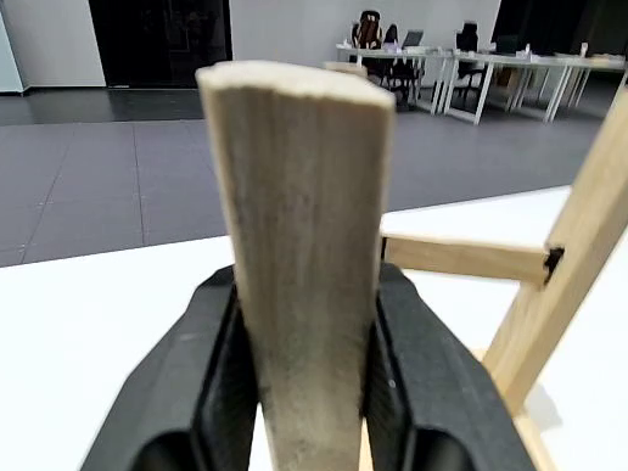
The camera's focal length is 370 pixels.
Which one is more distant from the lens: the spot at (43, 401) or the spot at (291, 358)? Reply in plain English. -> The spot at (43, 401) is deeper.
How far is the spot at (43, 401) from the spot at (278, 139)? A rough figure will do. Reply in plain English. -> That's roughly 0.34 m.
What depth would a depth sensor at the camera report for the spot at (315, 220)? A rough figure will do. Reply in plain English. -> The depth is 0.06 m.
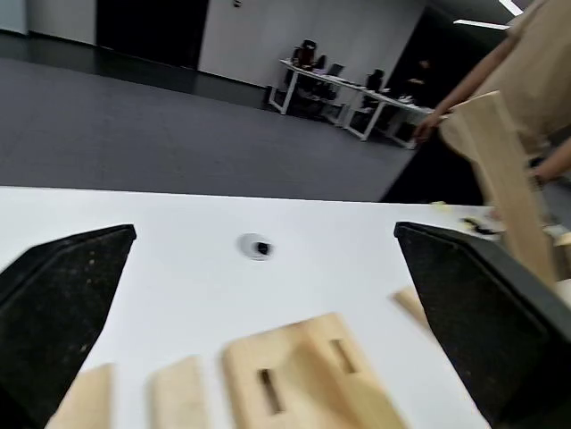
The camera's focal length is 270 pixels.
Which one is more distant from the lens: the spot at (336, 364) or the spot at (427, 307)? Reply in plain English. -> The spot at (336, 364) is deeper.
How far is the spot at (37, 248) from the spot at (427, 307)? A rough figure will do. Reply in plain English. -> That's roughly 0.10 m.
What depth would a depth sensor at the camera report for the spot at (331, 370)? A rough figure will do. Reply in plain English. -> The depth is 0.26 m.
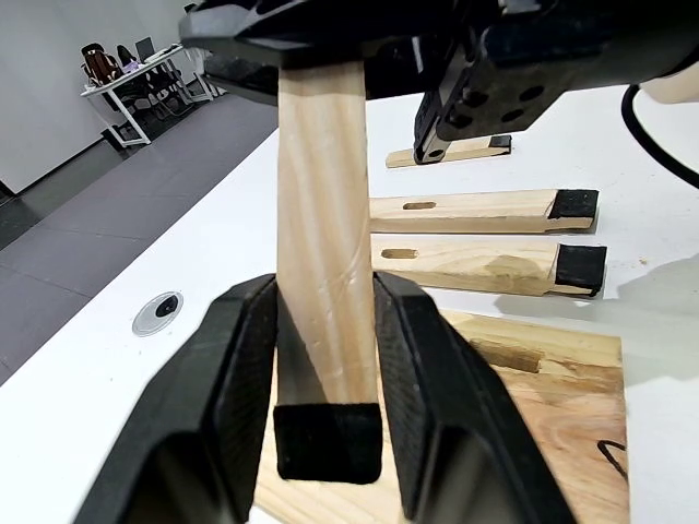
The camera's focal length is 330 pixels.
Which one is more distant from the lens: the spot at (277, 204) or the spot at (44, 456)? Reply in plain English. -> The spot at (44, 456) is deeper.
How far is the spot at (44, 456) from the spot at (661, 272)? A rough figure will do. Reply in plain English. -> That's roughly 0.51 m.
What depth would a depth sensor at the camera report for the spot at (149, 348)? A rough figure will do. Reply in plain English. -> The depth is 0.35 m.
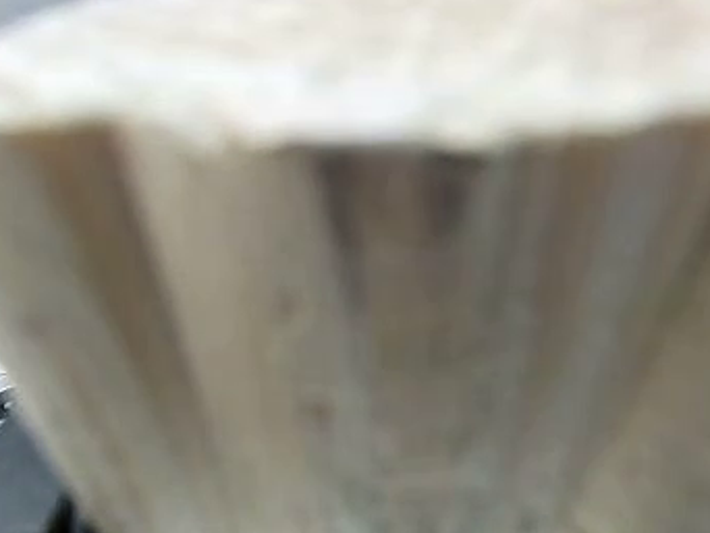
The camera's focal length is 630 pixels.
How far is the spot at (524, 422) from the spot at (152, 129)? A rough figure will do. Reply in plain English. -> That's roughly 0.03 m.
What depth would a depth sensor at the camera report for the spot at (524, 422)? A rough figure will do. Reply in plain English. -> The depth is 0.04 m.
